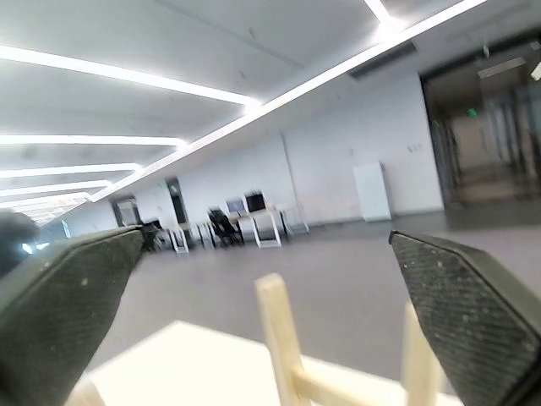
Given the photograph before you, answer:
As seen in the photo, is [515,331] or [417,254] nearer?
[515,331]

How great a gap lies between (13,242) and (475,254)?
0.27 meters

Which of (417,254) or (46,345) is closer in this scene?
(46,345)

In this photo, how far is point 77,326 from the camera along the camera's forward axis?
6.3 centimetres

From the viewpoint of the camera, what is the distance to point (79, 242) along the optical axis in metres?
0.07

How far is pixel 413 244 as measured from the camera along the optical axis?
0.270 ft

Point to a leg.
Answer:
(281, 347)

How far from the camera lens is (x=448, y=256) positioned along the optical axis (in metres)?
0.07

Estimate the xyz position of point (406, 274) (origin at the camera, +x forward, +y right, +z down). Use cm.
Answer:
(8.8, 4.7, 2.0)

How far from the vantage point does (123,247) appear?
84mm

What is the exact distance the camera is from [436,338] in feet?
0.24

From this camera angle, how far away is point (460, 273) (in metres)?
0.06

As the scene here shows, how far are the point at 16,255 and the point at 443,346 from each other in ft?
0.86

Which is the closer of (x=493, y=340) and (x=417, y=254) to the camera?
(x=493, y=340)

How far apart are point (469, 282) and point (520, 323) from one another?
13 millimetres

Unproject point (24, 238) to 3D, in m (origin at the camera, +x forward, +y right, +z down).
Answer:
(0.190, -0.183, 0.016)

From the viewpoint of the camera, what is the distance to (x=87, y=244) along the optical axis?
6.8cm

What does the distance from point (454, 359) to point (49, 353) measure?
0.315 feet
